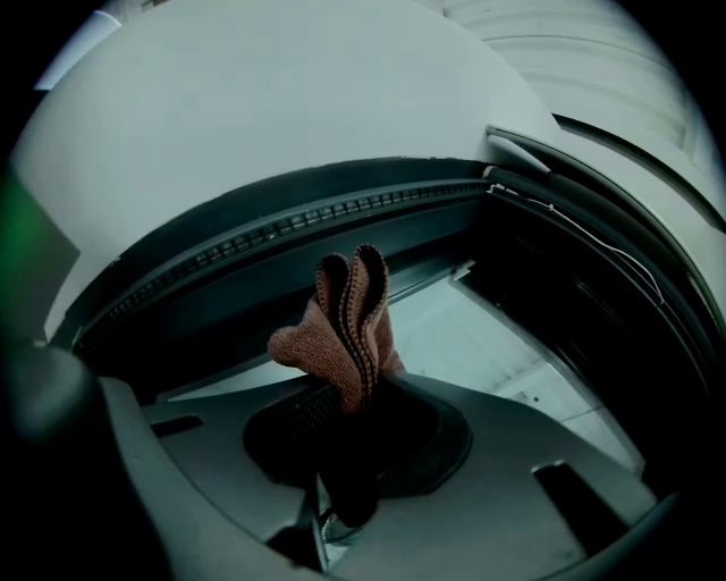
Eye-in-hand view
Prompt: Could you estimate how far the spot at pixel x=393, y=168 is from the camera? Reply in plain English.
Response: From where the picture was taken, the spot at pixel x=393, y=168 is about 19.6 centimeters away.

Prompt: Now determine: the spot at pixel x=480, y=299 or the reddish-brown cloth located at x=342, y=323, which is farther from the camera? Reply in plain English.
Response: Seen from the camera, of the spot at pixel x=480, y=299 and the reddish-brown cloth located at x=342, y=323 the further one is the spot at pixel x=480, y=299.

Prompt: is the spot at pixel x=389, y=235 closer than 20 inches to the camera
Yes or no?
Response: Yes

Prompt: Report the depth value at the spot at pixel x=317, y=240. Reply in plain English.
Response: The spot at pixel x=317, y=240 is at a depth of 17.4 centimeters.

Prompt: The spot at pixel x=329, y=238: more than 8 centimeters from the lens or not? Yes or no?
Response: Yes

